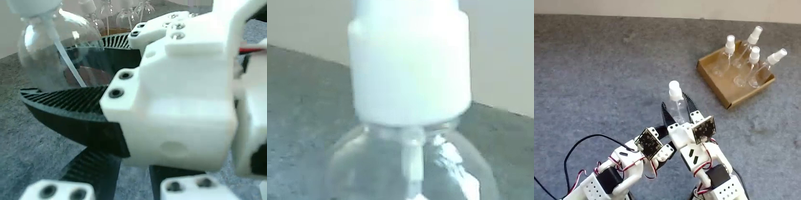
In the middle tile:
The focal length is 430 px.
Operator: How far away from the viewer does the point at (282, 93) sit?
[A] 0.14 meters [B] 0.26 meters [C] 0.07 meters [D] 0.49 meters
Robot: D
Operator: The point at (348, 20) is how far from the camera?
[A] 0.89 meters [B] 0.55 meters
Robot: B
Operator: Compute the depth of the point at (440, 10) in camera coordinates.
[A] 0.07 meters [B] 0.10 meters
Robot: B
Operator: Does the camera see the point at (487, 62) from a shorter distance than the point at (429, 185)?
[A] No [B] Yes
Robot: A
